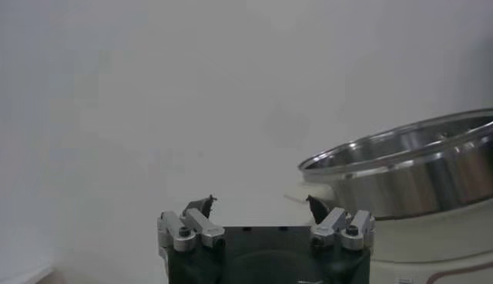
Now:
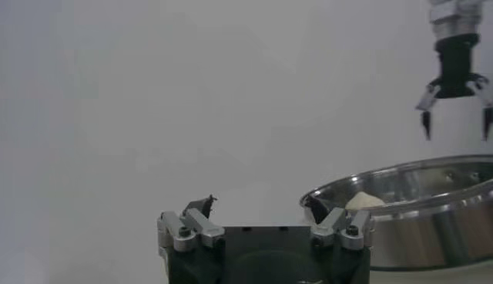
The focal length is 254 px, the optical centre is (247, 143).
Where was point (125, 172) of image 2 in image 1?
[126, 151]
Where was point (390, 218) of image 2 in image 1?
[386, 169]
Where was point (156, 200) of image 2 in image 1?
[158, 177]
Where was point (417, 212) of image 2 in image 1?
[412, 162]
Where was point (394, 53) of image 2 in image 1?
[391, 20]
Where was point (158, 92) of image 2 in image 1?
[153, 70]
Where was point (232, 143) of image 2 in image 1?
[230, 117]
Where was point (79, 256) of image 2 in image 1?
[87, 234]
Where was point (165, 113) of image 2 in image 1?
[161, 91]
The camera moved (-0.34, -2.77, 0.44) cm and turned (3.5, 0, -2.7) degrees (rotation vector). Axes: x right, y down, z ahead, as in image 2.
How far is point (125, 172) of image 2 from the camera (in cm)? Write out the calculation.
In image 1: (126, 151)
Lens distortion: small
Without the rotation = (126, 151) rotated by (-3.5, 0, 2.7) degrees = (125, 161)
Disparity in y = 161 - 172 = -11 px
Pixels from centre = 161 - 143 = 18 px
Depth = (focal length * move down - pixels from centre * move ahead) / disparity = (254 * (-2.77) - 18 * 0.44) / (-11) = (-703.58 - 7.92) / (-11) = -711.5 / (-11) = 64.7 cm
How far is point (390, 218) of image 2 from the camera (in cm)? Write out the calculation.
In image 1: (386, 169)
Lens distortion: small
Without the rotation = (386, 169) rotated by (-3.5, 0, 2.7) degrees = (385, 191)
Disparity in y = 191 - 218 = -27 px
Pixels from centre = 191 - 143 = 48 px
Depth = (focal length * move down - pixels from centre * move ahead) / disparity = (254 * (-2.77) - 48 * 0.44) / (-27) = (-703.58 - 21.12) / (-27) = -724.7 / (-27) = 26.8 cm
